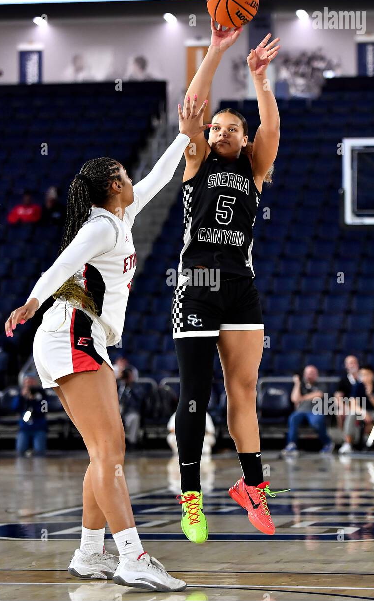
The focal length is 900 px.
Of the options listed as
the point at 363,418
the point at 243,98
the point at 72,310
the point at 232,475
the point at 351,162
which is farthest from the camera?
the point at 243,98

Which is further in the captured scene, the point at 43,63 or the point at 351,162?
the point at 43,63

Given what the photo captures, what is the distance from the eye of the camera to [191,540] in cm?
396

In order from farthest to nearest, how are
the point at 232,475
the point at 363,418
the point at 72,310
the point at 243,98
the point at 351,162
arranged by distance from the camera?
the point at 243,98 → the point at 351,162 → the point at 363,418 → the point at 232,475 → the point at 72,310

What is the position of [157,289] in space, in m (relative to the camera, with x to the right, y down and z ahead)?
(-0.48, -0.18, 14.71)

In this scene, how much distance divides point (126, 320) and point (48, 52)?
11600 millimetres

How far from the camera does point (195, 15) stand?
2168 cm

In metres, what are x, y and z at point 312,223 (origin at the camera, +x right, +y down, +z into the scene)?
(2.14, -1.31, 15.42)

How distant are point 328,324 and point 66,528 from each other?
347 inches

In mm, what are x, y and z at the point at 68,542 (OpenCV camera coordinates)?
(-617, 1261, 4714)

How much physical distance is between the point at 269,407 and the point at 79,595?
357 inches

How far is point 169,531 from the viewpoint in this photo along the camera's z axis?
16.7ft

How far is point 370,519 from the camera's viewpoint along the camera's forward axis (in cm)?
550

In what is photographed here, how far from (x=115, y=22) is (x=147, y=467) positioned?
625 inches

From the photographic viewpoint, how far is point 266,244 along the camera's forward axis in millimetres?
15031

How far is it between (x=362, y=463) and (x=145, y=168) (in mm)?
9236

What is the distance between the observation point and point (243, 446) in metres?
4.27

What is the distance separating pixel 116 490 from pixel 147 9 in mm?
12995

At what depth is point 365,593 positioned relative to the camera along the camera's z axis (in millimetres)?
3229

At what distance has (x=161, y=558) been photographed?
4176mm

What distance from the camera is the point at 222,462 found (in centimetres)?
1051

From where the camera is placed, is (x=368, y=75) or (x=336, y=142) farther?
(x=368, y=75)

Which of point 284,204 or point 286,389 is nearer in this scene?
point 286,389
